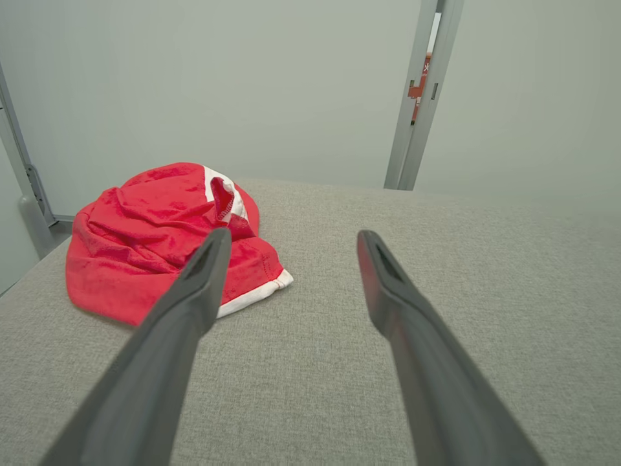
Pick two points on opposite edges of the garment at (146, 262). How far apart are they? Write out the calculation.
Physical size ≈ 20.6 cm
Edge pixels: (71, 298), (257, 209)
Apparent size = √((257 - 71)² + (298 - 209)²) = 206 px
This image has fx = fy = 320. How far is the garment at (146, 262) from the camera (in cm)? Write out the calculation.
Distance = focal length × physical size / apparent size = 320 × 20.6 / 206 = 32.0 cm
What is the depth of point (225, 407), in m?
0.20
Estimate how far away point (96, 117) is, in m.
0.78
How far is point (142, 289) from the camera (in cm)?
25.3
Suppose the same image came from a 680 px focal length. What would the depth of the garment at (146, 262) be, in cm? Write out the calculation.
Distance = focal length × physical size / apparent size = 680 × 20.6 / 206 = 68.0 cm
